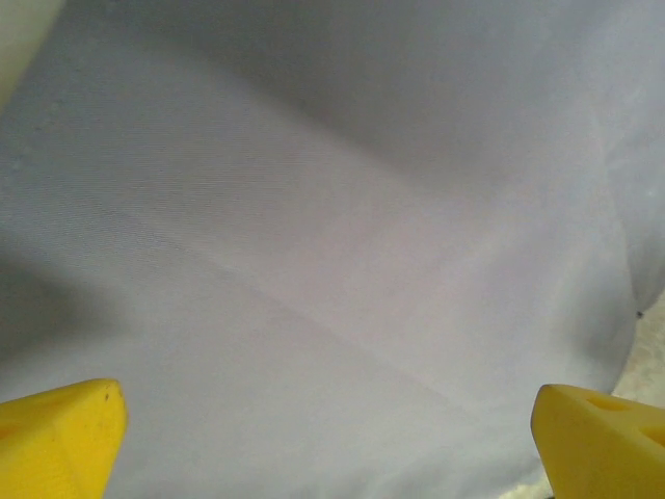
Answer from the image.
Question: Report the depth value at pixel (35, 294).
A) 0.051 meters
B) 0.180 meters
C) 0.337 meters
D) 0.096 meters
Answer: D) 0.096 meters

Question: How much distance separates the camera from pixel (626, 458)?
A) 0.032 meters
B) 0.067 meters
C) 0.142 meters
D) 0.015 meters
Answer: B) 0.067 meters

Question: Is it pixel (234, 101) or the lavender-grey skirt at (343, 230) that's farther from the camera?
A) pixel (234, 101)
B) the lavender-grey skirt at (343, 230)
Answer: B) the lavender-grey skirt at (343, 230)

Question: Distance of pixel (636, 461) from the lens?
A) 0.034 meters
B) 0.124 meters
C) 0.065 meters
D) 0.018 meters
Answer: C) 0.065 meters

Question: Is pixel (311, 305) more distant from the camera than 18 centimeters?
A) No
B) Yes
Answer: A) No

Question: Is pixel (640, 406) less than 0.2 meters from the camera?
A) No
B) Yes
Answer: B) Yes

